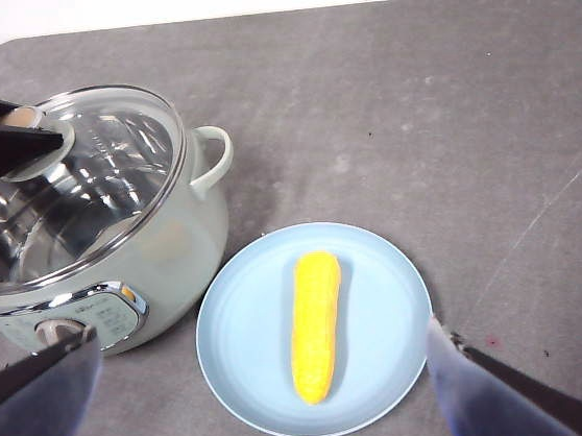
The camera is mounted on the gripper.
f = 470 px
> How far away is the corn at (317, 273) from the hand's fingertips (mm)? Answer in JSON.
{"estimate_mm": 275}
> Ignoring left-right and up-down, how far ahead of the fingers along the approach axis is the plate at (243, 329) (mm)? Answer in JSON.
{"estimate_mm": 257}
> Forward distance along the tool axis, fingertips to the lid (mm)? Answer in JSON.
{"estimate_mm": 360}
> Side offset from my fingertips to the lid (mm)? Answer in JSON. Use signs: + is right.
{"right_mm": -223}
